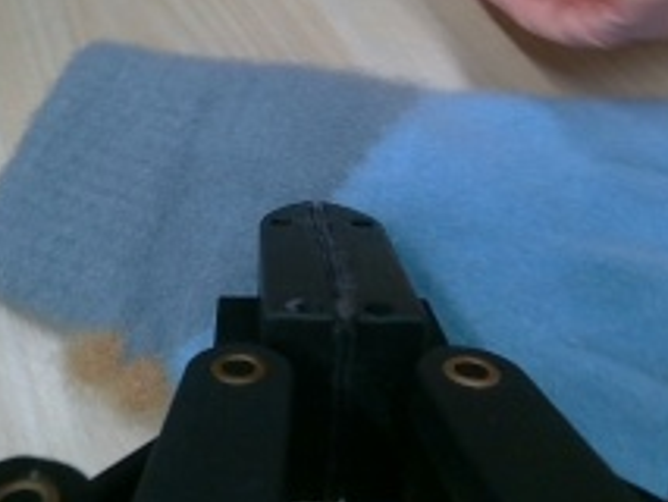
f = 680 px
Any idea how far the spot at pixel [493, 374] is from the spot at pixel [249, 76]? Use inches. Round it. Spell it out.
=> Three inches.
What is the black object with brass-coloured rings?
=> It is the gripper that the camera is mounted on.
Which one is closer to the lens, the spot at pixel [519, 174] or the spot at pixel [249, 76], in this image?
=> The spot at pixel [519, 174].
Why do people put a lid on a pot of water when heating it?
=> A lid keeps the heat in, so the water boils sooner.
If you measured from the camera, would the spot at pixel [493, 374] or the spot at [522, 240] be closer?
=> The spot at pixel [493, 374].
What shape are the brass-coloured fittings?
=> They are round rings with a hole in the middle.
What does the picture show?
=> A black gripper is held over a soft blue and grey-blue fabric item on a pale wood-look surface, with a bit of something fuzzy and pink at the top right.
Estimate the distance between the camera and the spot at pixel [594, 98]. Use inches. Round it. Spell it out.
=> Five inches.
